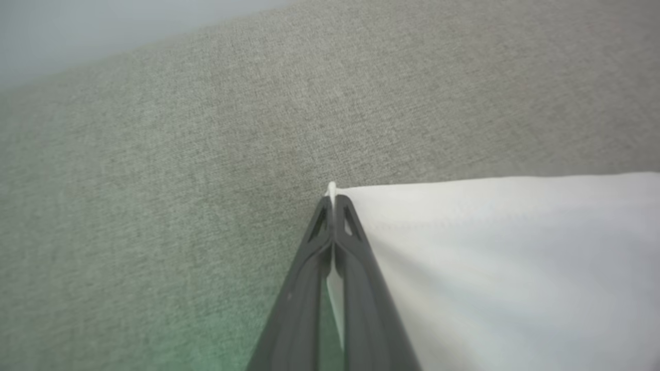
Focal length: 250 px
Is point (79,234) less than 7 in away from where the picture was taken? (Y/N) Y
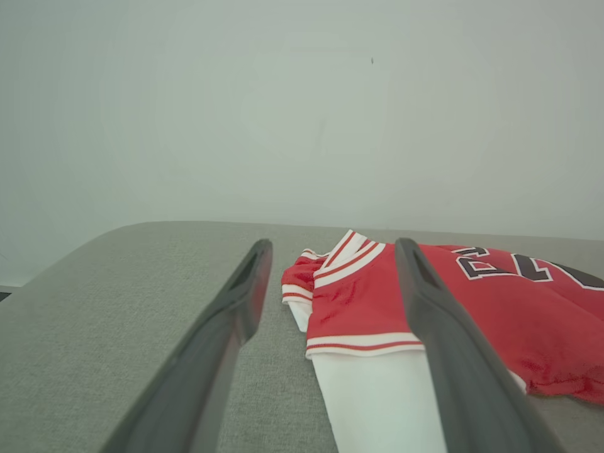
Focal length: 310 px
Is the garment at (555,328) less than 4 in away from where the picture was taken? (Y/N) N
